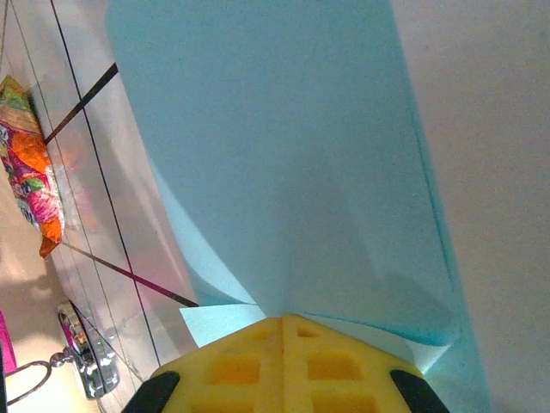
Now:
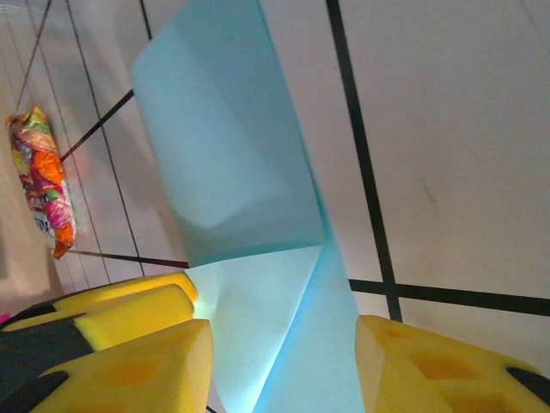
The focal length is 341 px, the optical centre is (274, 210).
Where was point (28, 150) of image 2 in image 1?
[5, 130]
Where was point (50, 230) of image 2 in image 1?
[35, 223]
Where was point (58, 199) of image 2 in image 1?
[41, 189]
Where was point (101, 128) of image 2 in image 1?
[83, 111]
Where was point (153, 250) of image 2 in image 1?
[147, 269]
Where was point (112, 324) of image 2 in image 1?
out of view
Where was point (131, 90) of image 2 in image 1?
[114, 65]
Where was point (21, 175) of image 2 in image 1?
[2, 157]
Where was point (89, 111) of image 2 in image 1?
[69, 89]
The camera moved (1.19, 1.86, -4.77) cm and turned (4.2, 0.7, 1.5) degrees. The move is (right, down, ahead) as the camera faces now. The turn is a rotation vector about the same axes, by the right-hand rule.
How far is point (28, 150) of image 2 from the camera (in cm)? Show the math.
Same point in image 1: (5, 130)
Lens distortion: small
With the camera's turn undone = (5, 130) rotated by (-4.2, -0.7, -1.5) degrees = (0, 162)
Parallax in x = 0 - 28 = -28 px
Pixels from centre = 0 - 274 = -274 px
Depth = (focal length * move right - pixels from centre * move ahead) / parallax = (341 * 1.19 - (-274) * (-4.77)) / (-28) = (405.79 - 1306.98) / (-28) = -901.19 / (-28) = 32.2 cm
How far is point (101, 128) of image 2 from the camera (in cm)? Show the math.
Same point in image 1: (83, 111)
Lens distortion: small
With the camera's turn undone = (83, 111) rotated by (-4.2, -0.7, -1.5) degrees = (79, 142)
Parallax in x = 79 - 101 = -22 px
Pixels from centre = 79 - 274 = -195 px
Depth = (focal length * move right - pixels from centre * move ahead) / parallax = (341 * 1.19 - (-195) * (-4.77)) / (-22) = (405.79 - 930.15) / (-22) = -524.36 / (-22) = 23.8 cm
